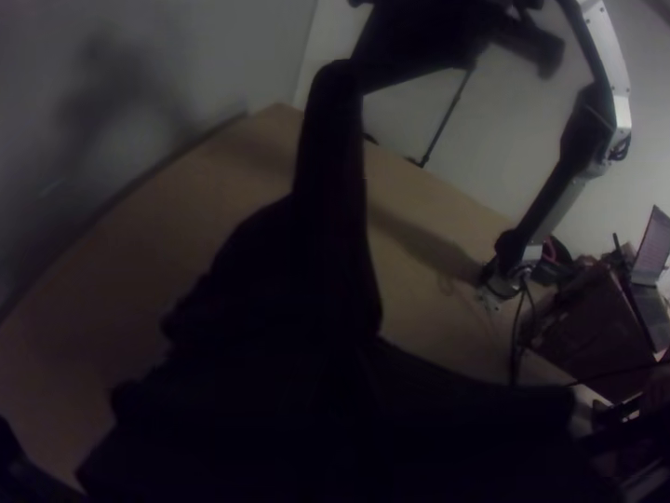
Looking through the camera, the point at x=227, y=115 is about 84.0 cm away.
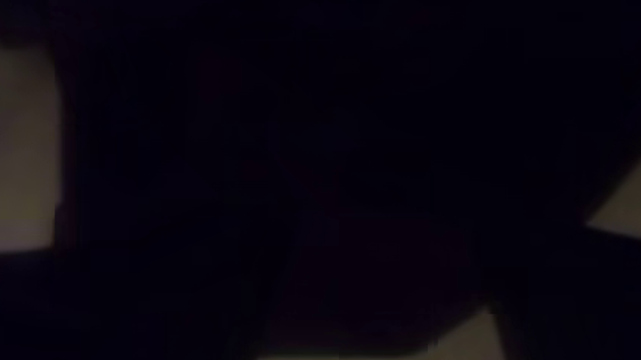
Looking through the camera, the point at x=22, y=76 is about 20.0 cm away.
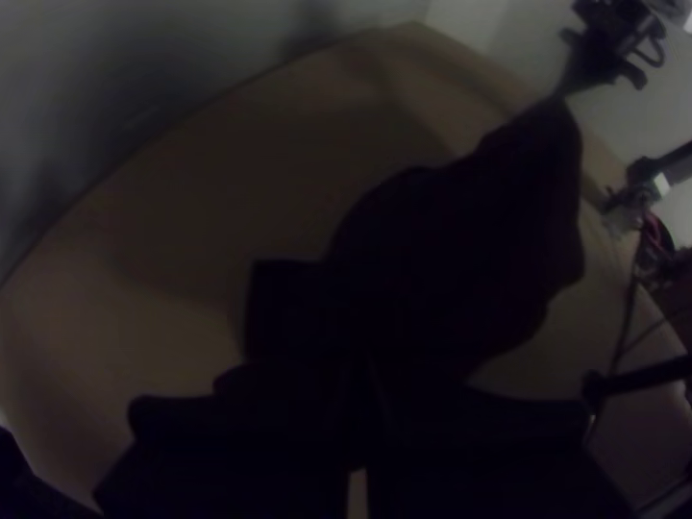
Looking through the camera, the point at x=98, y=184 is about 40.3 cm away.
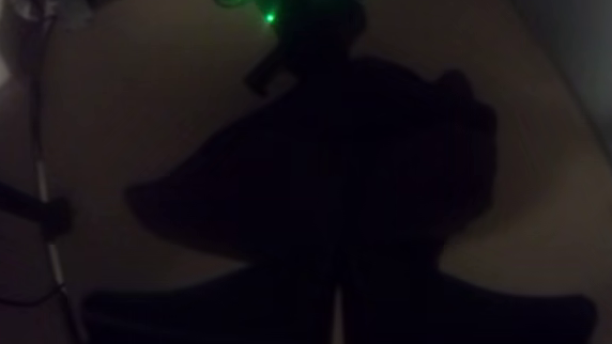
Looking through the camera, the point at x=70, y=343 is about 34.7 cm away.
